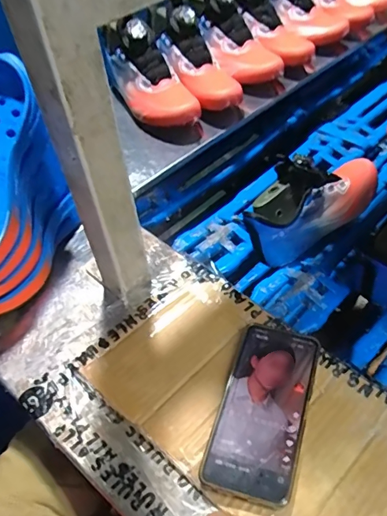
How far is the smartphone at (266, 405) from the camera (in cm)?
39.9
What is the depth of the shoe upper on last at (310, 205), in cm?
57.9
